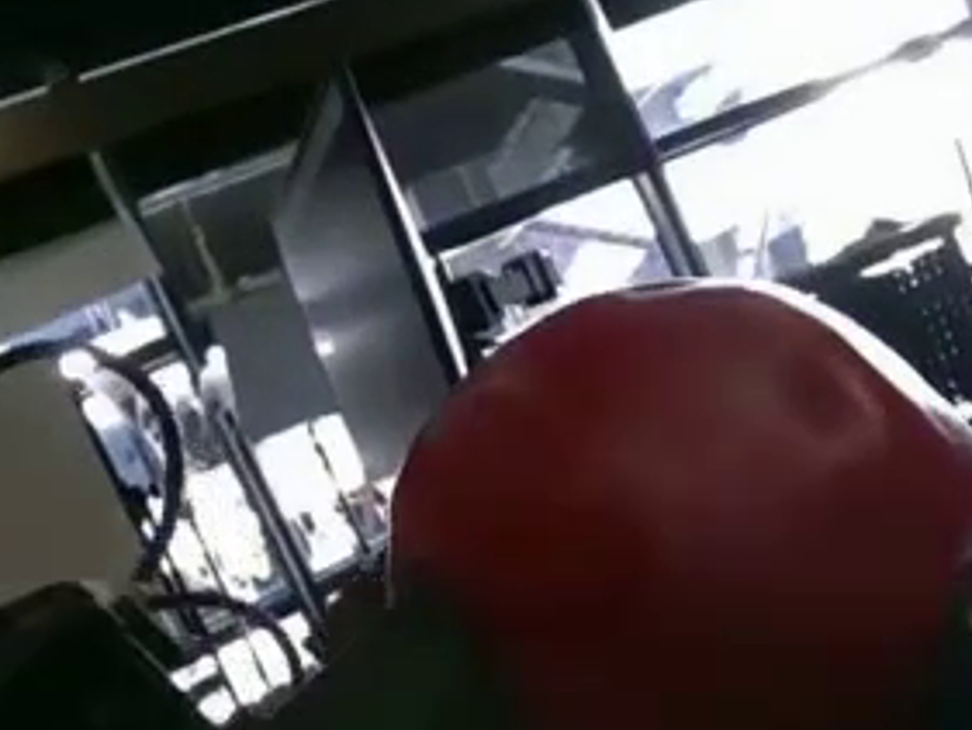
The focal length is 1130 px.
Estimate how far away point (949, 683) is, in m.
0.093
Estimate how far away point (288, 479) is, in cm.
332.1
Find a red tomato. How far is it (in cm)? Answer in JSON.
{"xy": [700, 513], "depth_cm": 9.3}
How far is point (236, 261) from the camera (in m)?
3.314
